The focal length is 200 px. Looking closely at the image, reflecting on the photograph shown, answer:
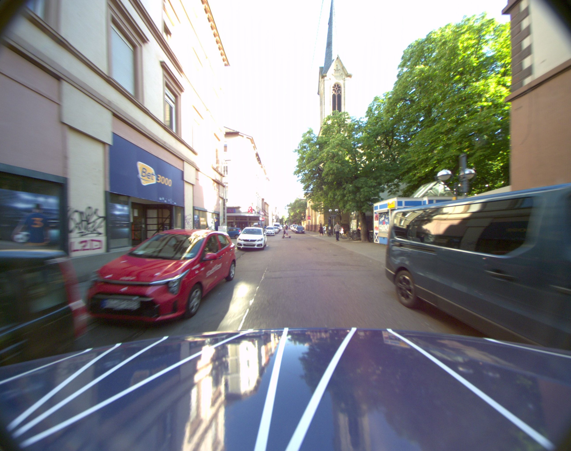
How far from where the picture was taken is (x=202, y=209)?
506 inches

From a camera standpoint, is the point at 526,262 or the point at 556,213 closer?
the point at 556,213

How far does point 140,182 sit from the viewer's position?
7.34 metres

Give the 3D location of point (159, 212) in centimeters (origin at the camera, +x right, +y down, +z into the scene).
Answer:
(-601, -70, 950)

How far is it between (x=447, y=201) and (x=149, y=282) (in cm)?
1459

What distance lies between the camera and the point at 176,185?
384 inches

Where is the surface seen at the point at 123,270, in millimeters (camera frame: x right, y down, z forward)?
(-2774, 724, 3411)

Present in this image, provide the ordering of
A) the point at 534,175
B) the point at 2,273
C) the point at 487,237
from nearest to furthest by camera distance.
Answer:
1. the point at 2,273
2. the point at 487,237
3. the point at 534,175

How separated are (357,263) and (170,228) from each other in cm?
879

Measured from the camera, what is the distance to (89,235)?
17.8ft

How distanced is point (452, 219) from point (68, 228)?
7.96 metres

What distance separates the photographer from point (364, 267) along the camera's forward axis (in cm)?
805

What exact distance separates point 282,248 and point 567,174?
1225cm

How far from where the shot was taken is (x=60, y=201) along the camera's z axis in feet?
15.4

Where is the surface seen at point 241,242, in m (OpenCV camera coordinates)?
(-2.89, 0.92, 12.82)

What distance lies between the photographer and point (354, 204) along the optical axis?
51.0ft

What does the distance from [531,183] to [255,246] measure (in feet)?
36.7

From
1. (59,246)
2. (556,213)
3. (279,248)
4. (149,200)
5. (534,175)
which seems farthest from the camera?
(279,248)

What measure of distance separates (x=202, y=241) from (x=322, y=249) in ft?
33.3

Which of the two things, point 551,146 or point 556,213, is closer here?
point 556,213

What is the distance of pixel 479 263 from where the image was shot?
3.32 meters

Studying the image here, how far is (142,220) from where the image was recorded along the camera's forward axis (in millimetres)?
11413

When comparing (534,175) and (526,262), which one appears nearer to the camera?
(526,262)
